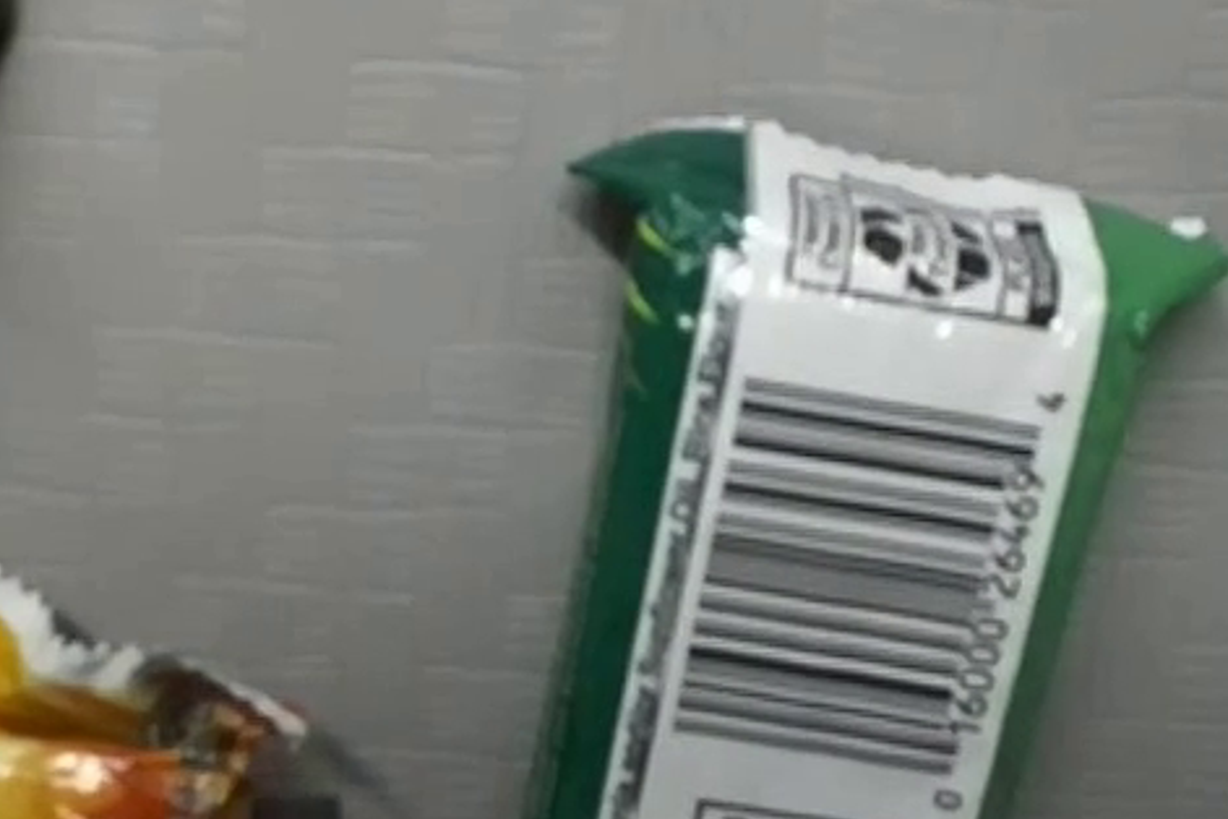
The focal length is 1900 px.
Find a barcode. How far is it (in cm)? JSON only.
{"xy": [859, 533], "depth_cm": 16.0}
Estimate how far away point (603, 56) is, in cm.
16.9
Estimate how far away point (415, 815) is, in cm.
19.4
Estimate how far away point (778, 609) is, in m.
0.162
